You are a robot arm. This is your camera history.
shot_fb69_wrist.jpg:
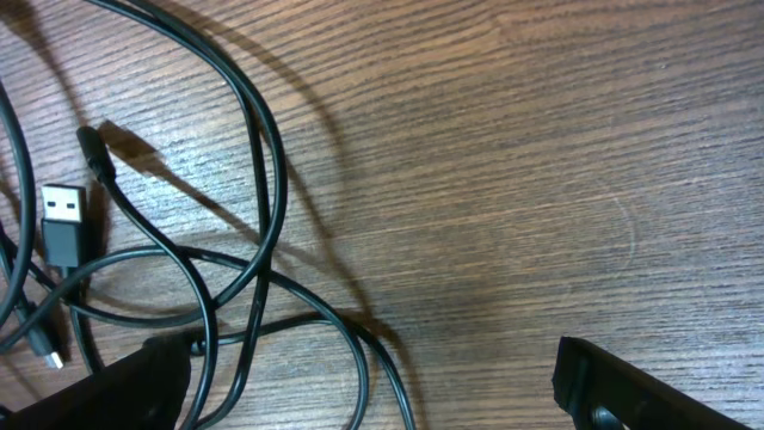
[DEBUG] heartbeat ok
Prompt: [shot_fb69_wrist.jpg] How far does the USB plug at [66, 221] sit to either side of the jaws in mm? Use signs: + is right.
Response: -111

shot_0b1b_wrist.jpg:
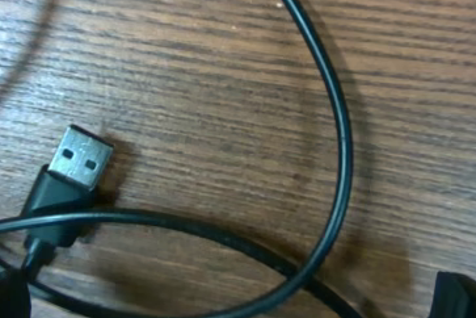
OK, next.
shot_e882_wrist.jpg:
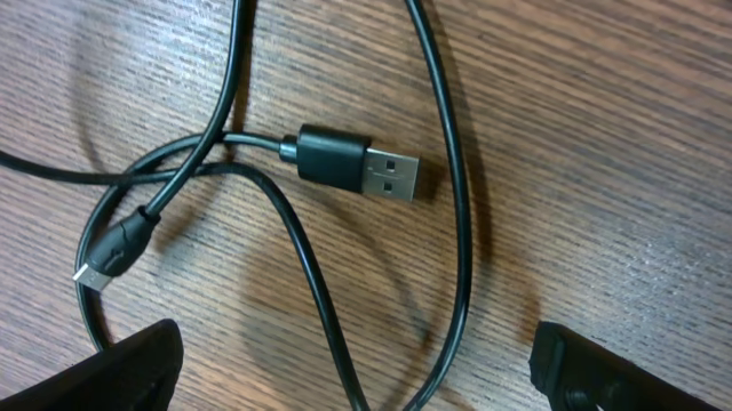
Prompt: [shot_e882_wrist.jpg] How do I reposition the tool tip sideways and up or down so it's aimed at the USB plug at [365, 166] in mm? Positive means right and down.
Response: [1, -43]

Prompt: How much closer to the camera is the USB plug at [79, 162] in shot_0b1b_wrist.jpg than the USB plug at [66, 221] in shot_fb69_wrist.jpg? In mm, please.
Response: 31

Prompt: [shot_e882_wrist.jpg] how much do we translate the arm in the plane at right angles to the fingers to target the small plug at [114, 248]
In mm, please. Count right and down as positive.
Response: [-66, -20]

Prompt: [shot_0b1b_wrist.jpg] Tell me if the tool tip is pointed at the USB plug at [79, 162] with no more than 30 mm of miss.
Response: no

